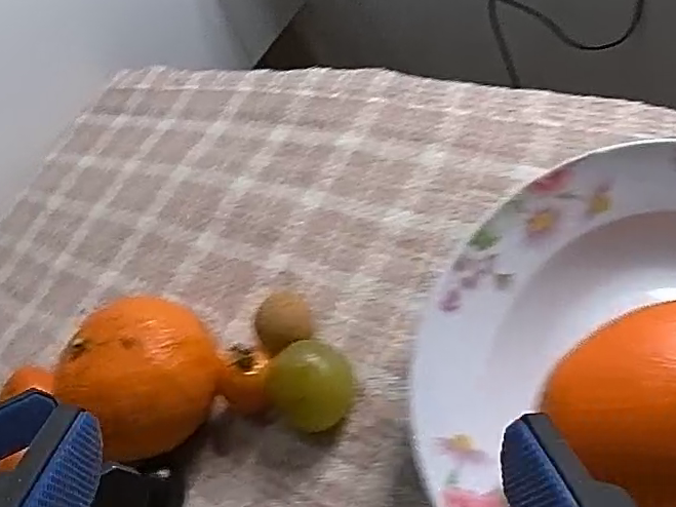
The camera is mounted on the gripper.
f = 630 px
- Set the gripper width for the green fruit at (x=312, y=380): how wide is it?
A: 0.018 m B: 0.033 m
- B: 0.033 m
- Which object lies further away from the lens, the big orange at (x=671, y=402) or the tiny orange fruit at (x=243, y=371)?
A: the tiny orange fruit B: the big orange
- A: the tiny orange fruit
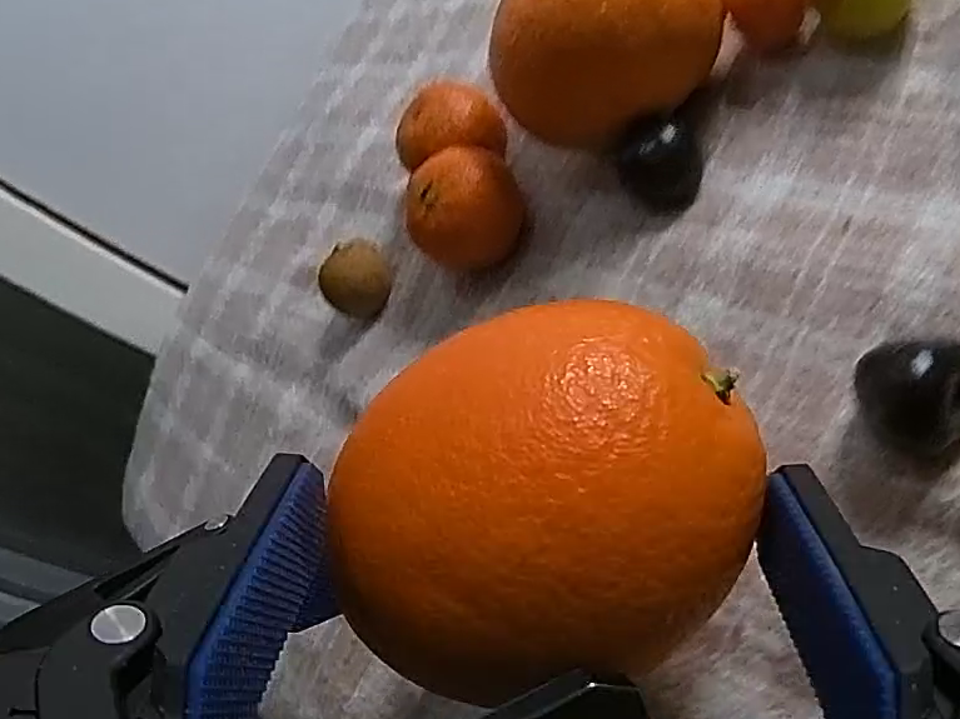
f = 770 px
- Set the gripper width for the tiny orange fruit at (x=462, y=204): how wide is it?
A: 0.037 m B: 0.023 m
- A: 0.037 m
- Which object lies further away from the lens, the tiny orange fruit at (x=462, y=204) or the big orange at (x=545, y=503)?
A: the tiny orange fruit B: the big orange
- A: the tiny orange fruit
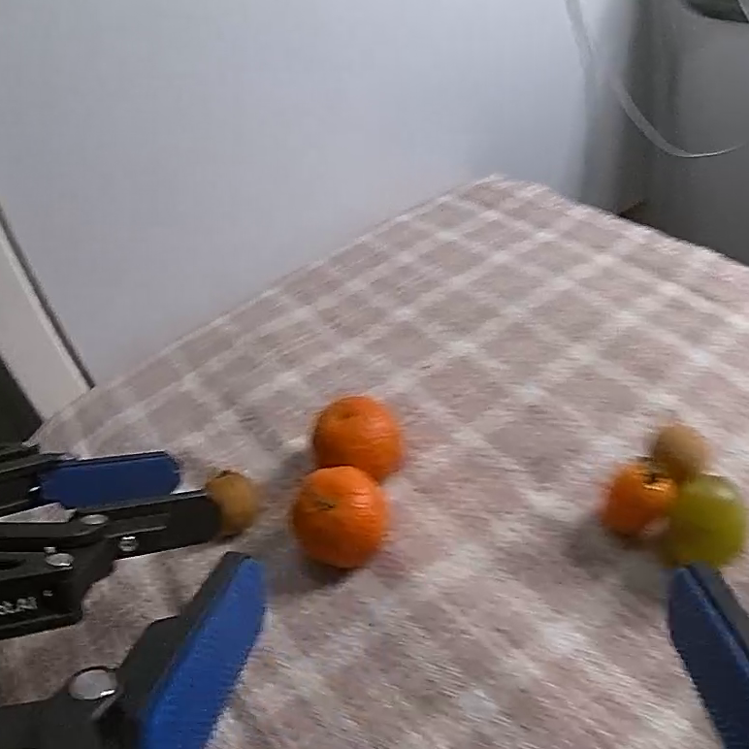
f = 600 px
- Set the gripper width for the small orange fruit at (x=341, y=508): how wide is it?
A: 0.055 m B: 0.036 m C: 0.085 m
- B: 0.036 m
